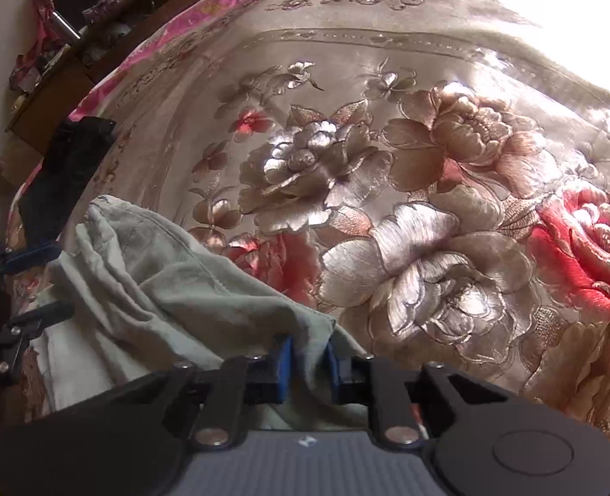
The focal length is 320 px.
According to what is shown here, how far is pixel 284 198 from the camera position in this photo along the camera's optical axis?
217mm

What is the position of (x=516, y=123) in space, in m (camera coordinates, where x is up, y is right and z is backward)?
(0.087, 0.144, -0.173)

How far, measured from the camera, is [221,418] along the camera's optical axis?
58 mm

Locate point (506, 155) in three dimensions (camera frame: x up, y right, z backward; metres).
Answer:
(0.060, 0.127, -0.169)

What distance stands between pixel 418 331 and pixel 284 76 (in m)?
0.25

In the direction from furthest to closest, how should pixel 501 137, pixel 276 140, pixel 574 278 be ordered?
pixel 276 140 → pixel 501 137 → pixel 574 278

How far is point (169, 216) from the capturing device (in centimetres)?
25.7

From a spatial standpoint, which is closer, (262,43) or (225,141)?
(225,141)

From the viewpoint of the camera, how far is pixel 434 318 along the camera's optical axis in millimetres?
151

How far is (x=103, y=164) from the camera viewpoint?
356 millimetres

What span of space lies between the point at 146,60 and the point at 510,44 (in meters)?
0.67

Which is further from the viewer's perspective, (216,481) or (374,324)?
(374,324)

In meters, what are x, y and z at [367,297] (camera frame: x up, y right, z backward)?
(-0.026, 0.033, -0.168)

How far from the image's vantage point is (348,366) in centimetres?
9.6

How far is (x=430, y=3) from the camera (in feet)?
0.86

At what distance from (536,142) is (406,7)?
0.750 feet

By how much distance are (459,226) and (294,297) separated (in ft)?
0.34

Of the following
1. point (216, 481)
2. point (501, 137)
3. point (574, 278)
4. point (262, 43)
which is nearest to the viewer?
point (216, 481)

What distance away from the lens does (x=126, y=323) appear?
164 mm

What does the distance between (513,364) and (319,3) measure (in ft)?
1.41

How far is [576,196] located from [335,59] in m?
0.23

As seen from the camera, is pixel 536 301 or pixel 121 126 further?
pixel 121 126

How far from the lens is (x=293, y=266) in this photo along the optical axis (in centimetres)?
19.1
